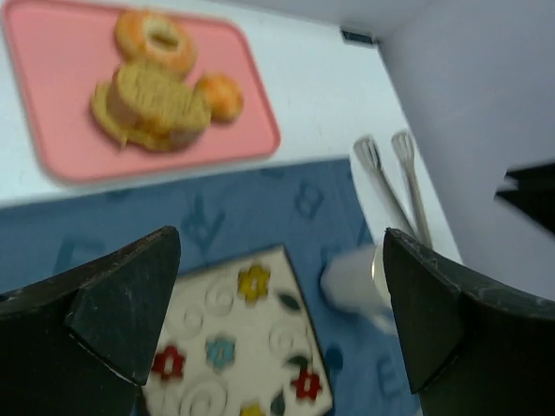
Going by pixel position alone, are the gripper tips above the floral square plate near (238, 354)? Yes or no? Yes.
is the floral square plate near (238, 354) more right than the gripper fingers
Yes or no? No.
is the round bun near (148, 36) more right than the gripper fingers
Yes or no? No.
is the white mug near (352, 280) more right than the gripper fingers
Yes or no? Yes.
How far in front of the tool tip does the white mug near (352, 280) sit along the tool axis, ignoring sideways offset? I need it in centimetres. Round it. 13 cm.
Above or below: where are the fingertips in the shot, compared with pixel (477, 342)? Above.
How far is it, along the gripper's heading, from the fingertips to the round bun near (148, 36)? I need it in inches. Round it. 14 in.
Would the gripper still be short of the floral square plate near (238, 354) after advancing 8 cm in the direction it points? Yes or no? No.
